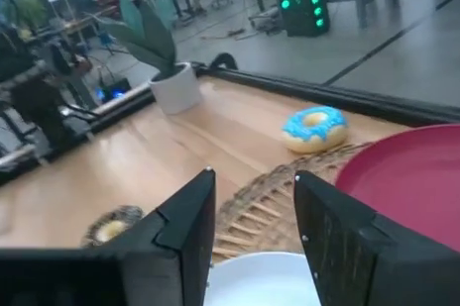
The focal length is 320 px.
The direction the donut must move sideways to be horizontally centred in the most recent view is left.
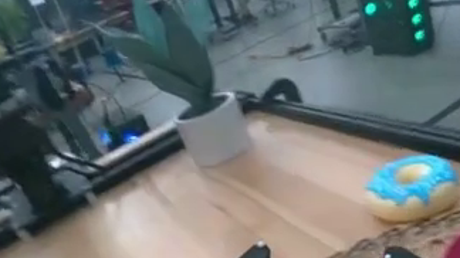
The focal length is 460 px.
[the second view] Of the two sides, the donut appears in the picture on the right.
